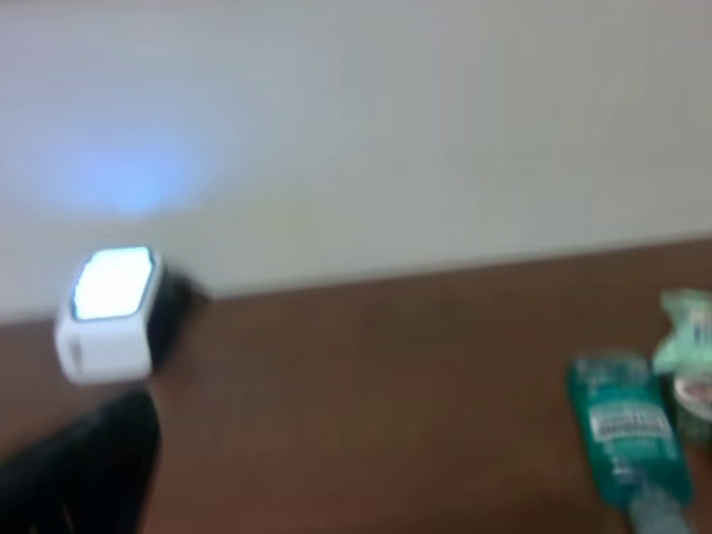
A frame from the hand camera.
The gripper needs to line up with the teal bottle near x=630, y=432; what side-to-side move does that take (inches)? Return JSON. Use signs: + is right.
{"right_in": 5.9}

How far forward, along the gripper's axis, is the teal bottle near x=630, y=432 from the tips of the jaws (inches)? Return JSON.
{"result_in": 9.2}

